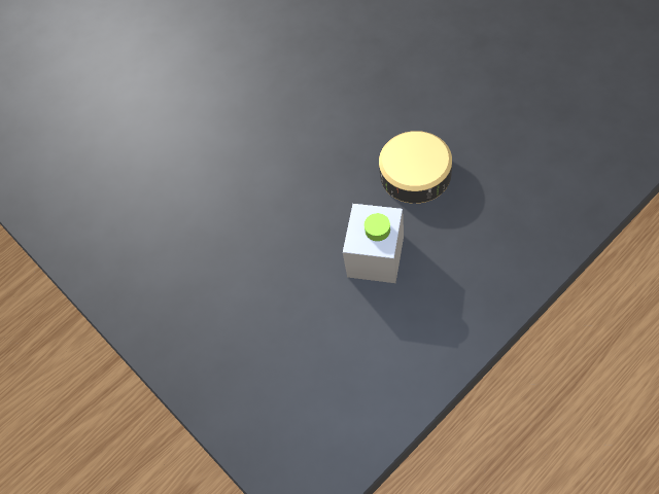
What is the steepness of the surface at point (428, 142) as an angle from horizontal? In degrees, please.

0

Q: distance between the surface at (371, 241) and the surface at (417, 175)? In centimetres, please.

11.4

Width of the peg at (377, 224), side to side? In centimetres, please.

2.8

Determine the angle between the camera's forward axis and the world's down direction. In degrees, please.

30

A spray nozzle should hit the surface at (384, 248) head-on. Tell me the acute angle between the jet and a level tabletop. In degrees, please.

90

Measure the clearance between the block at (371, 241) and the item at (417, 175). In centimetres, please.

4.2

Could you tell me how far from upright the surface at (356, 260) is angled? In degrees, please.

0

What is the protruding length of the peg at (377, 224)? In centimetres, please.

1.2

